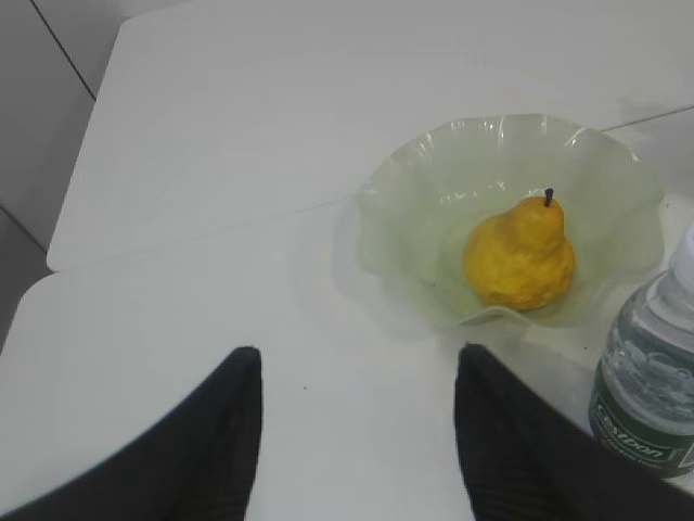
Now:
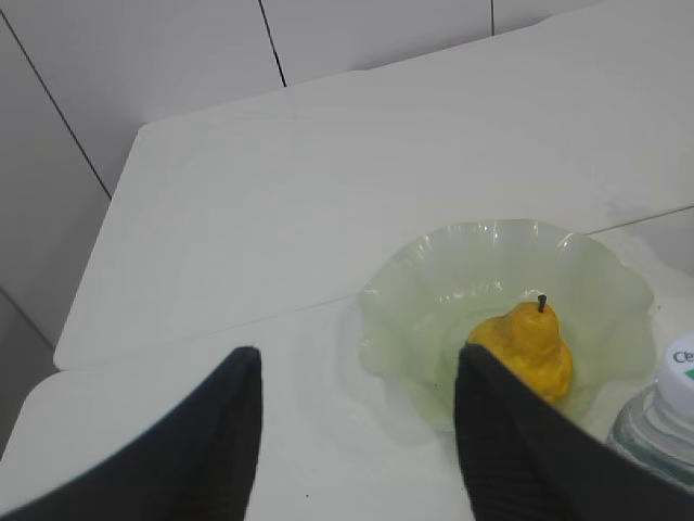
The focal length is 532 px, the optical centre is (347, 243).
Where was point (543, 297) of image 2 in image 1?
[550, 191]
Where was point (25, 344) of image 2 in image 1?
[22, 253]
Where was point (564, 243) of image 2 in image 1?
[573, 141]
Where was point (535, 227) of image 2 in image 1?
[543, 123]
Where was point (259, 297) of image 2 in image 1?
[254, 200]
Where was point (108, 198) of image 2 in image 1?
[93, 98]
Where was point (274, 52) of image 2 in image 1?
out of view
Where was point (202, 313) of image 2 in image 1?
[196, 215]
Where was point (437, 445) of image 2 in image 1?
[435, 341]
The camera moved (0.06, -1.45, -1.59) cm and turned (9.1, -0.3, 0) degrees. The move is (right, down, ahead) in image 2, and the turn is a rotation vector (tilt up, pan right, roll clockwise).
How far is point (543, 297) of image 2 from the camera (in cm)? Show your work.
Same point in image 1: (550, 191)
Lens distortion: small
With the camera's turn undone = (550, 191) rotated by (-9.1, 0.3, 0) degrees = (553, 276)
Shift in y = 276 − 297 = -21 px
Pixels from centre = 276 − 243 = 33 px
Depth = (focal length × move down − pixels from centre × move ahead) / shift = (532 × (-1.45) − 33 × (-1.59)) / (-21) = (-771.4 − (-52.47)) / (-21) = -718.93 / (-21) = 34.2 cm
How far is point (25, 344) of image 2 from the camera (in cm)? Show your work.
Same point in image 1: (22, 253)
Lens distortion: small
With the camera's turn undone = (22, 253) rotated by (-9.1, 0.3, 0) degrees = (21, 338)
Shift in y = 338 − 344 = -6 px, too small to triangulate
Estimated depth ≈ 120.1 cm
